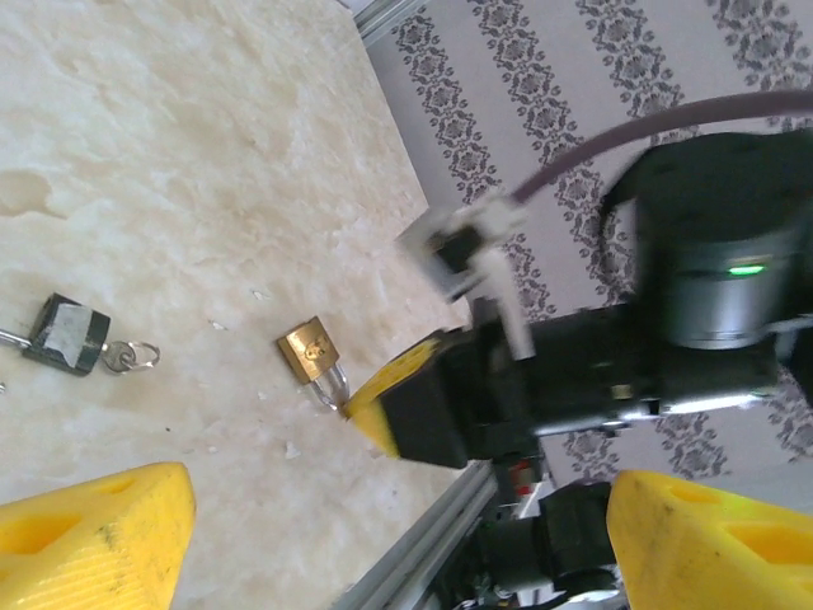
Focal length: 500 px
The distance separating the brass padlock from the fingertips is 28.7 cm.
